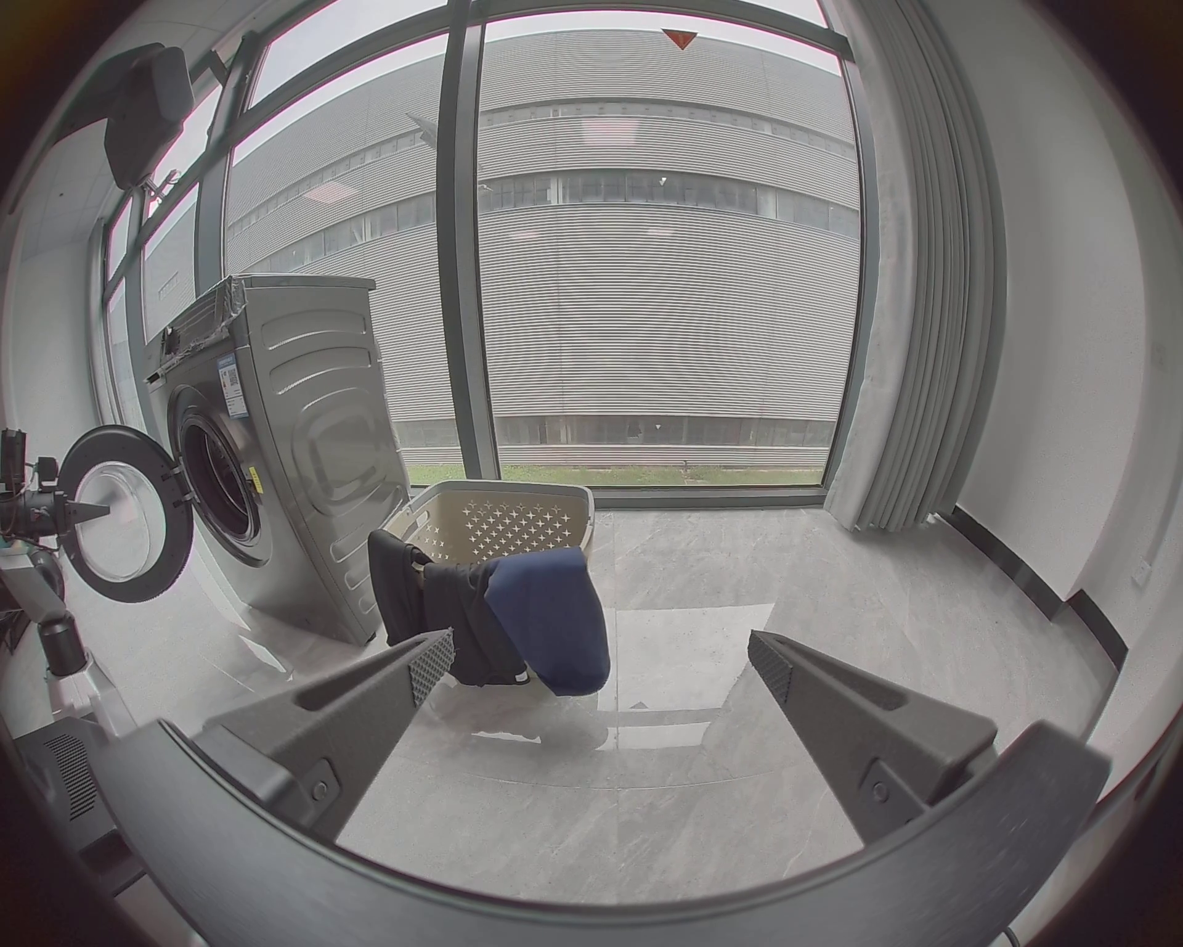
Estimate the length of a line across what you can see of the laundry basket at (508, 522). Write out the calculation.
Actual size: about 42.0 cm
Edge pixels: (387, 522), (593, 522)
Size in the image = 593 - 387 = 206 px
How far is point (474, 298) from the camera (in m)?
0.966
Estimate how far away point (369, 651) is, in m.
0.633
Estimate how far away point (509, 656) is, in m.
0.501
